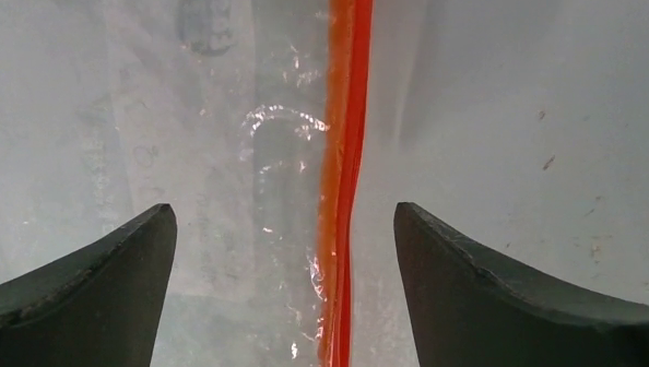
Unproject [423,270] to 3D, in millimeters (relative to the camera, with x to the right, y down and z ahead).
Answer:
(24, 21, 120)

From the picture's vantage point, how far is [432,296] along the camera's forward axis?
112 mm

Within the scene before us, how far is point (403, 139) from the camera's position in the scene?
0.528 ft

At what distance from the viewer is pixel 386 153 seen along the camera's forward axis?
16.4cm

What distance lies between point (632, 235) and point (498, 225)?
1.72 inches

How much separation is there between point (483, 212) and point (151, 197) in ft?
0.410

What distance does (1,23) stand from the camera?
0.154 m

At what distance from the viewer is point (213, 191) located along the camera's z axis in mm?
178

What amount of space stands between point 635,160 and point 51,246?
0.742 ft

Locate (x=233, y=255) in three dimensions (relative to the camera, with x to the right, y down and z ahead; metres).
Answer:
(-0.038, 0.029, 0.192)

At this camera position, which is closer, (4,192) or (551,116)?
(551,116)

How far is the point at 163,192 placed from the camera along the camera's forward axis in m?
0.181

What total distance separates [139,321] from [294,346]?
0.112 metres

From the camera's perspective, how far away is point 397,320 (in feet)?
0.654

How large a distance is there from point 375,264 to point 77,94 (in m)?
0.129

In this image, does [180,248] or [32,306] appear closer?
[32,306]

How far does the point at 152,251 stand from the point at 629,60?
147mm

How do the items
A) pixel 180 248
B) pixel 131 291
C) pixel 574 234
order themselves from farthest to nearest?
pixel 180 248, pixel 574 234, pixel 131 291

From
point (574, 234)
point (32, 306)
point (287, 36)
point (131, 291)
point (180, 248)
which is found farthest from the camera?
point (180, 248)

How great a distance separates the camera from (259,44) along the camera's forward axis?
0.150m

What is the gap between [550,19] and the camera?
139 mm

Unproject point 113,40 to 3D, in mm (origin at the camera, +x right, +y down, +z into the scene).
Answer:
(-73, -49, 154)

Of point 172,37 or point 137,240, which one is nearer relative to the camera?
point 137,240
